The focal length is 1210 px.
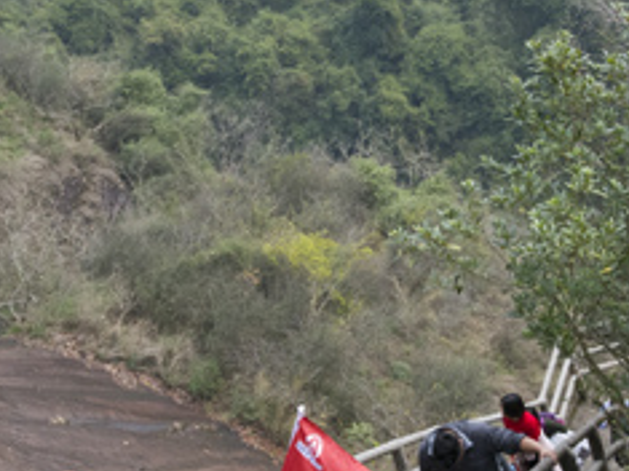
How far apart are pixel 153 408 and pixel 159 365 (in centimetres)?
171

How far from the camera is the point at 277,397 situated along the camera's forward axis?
26.2 metres

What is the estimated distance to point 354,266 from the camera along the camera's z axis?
1217 inches

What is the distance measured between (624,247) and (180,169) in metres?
26.8

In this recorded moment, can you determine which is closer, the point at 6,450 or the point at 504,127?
the point at 6,450

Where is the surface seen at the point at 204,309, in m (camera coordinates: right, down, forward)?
(-2.55, 1.75, 28.56)

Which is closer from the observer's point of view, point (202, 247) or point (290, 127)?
point (202, 247)

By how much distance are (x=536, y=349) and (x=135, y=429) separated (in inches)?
442

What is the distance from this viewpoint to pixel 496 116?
46935 mm

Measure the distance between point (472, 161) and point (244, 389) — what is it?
21.4 m

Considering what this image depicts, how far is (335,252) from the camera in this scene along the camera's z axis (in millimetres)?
30439

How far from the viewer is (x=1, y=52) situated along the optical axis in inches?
1446

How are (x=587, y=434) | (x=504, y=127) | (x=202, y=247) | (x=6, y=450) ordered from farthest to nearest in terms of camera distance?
(x=504, y=127) → (x=202, y=247) → (x=6, y=450) → (x=587, y=434)

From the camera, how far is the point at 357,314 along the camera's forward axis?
29.4 meters

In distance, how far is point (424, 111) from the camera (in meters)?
47.1

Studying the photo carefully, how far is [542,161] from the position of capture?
1041 centimetres

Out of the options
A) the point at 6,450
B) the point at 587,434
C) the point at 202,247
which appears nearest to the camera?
the point at 587,434

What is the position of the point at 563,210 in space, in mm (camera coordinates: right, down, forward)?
(1993, -203, 9580)

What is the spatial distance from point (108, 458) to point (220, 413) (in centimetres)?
420

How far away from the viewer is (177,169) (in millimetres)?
35929

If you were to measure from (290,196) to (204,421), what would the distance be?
1031 centimetres

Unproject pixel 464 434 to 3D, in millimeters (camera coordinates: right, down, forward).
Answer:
(948, 1261, 7517)

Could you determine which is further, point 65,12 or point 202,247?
point 65,12
